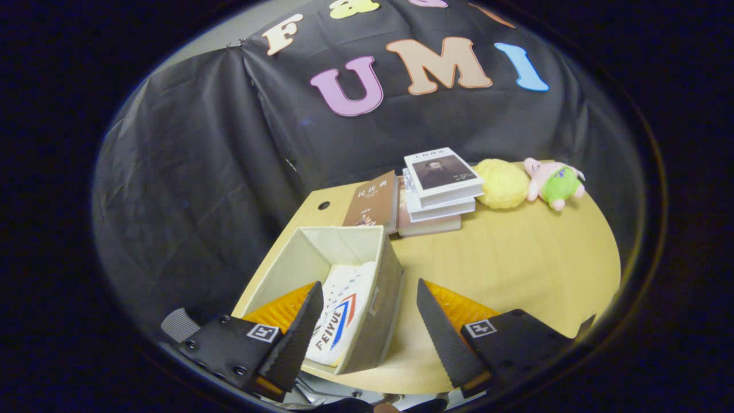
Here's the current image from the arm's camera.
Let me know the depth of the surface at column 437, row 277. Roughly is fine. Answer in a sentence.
The camera is separated from the surface at column 437, row 277 by 36 cm.
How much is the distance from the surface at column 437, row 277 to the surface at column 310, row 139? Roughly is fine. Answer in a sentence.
A straight line from the surface at column 437, row 277 to the surface at column 310, row 139 would be 90 cm long.
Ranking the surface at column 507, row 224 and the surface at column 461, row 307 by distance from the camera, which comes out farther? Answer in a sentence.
Of the surface at column 507, row 224 and the surface at column 461, row 307, the one farther from the camera is the surface at column 507, row 224.
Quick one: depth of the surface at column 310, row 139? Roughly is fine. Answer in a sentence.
Judging by eye, the surface at column 310, row 139 is 87 cm from the camera.
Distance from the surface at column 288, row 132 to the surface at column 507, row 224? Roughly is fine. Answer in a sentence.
A straight line from the surface at column 507, row 224 to the surface at column 288, row 132 would be 103 cm long.
